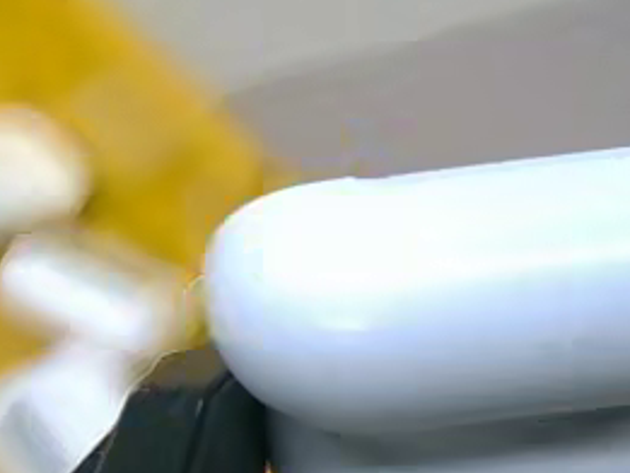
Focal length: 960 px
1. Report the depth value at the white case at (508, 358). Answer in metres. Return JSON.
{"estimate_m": 0.073}
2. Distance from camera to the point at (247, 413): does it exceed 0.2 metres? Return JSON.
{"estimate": false}
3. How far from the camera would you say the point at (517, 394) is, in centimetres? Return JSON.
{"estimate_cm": 7.5}
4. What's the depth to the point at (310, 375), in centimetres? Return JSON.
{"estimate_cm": 7.5}
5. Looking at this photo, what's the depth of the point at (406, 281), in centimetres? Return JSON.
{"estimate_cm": 7.3}
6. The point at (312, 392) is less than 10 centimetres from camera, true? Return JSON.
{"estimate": true}
